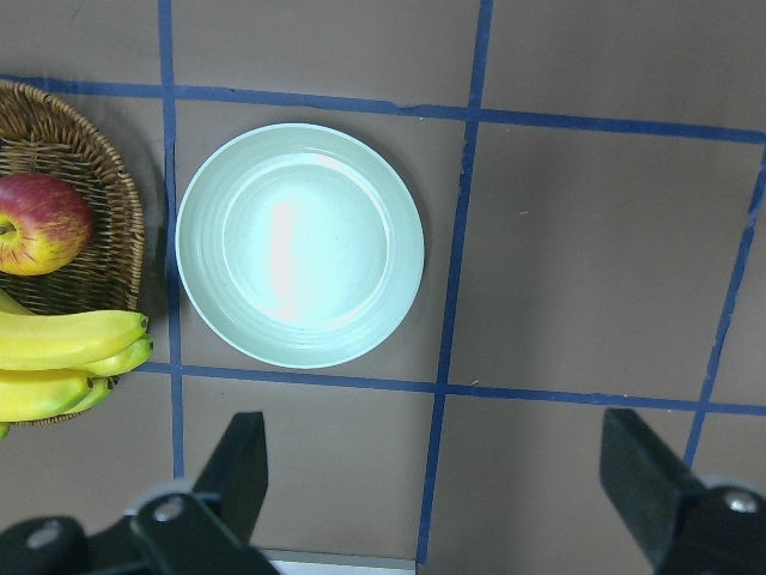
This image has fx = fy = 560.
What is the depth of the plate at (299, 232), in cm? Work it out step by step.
Actual size ≈ 19.6 cm
Edges: (176, 246), (423, 246)
Apparent size = 423 − 176 = 247 px
Depth = focal length × actual size / apparent size = 560 × 19.6 / 247 = 44.4 cm
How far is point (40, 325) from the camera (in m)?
0.392
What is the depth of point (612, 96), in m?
0.432
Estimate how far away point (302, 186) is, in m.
0.446
